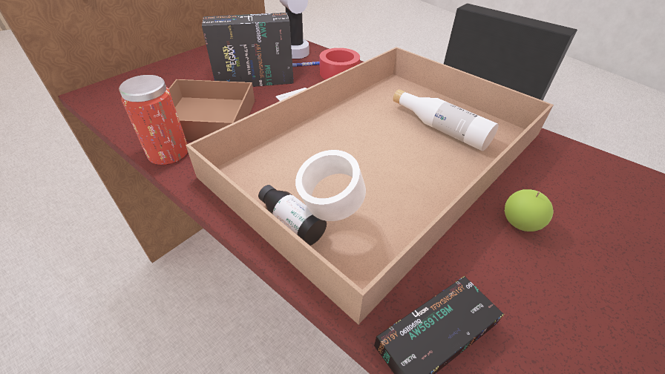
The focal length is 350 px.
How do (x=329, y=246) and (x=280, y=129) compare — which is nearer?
(x=329, y=246)

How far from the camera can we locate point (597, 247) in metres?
0.553

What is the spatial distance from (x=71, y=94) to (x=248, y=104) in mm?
454

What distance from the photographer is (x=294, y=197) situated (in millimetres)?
556

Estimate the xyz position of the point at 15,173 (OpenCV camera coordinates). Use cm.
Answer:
(-152.6, -6.6, 168.9)

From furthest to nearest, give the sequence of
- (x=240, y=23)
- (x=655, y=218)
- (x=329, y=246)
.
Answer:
(x=240, y=23) → (x=655, y=218) → (x=329, y=246)

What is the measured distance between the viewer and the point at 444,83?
2.838 ft

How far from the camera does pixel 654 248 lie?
554 mm

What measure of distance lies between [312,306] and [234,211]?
0.220 meters

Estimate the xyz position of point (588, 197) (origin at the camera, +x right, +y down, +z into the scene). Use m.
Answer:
(0.462, 0.019, 0.633)

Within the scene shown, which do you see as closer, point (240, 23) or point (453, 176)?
point (453, 176)

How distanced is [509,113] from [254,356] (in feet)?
3.274

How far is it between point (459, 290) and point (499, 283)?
8.4 centimetres

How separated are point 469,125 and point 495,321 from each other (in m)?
0.397

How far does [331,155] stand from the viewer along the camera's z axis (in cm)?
52.1

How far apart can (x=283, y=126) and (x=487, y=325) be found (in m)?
0.527

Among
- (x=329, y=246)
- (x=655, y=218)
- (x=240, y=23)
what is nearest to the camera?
(x=329, y=246)

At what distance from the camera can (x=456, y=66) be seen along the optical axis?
209.7 centimetres

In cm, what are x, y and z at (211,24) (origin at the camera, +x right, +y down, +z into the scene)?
(-27.1, -36.2, 78.4)

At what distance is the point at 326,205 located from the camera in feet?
1.565

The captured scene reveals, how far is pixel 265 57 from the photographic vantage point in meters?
0.857

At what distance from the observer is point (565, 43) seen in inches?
66.18
